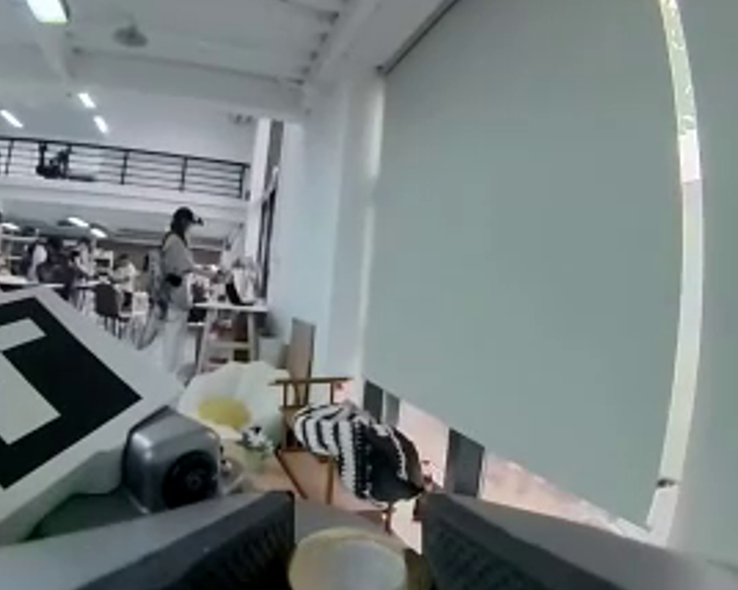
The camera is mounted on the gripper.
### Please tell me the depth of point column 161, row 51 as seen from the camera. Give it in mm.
2881 mm

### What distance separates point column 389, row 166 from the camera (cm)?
235 cm

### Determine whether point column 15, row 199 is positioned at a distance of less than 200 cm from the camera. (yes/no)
no

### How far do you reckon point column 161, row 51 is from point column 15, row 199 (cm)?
327 cm

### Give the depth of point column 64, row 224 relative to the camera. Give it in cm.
457 cm

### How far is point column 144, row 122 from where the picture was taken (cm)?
463 cm

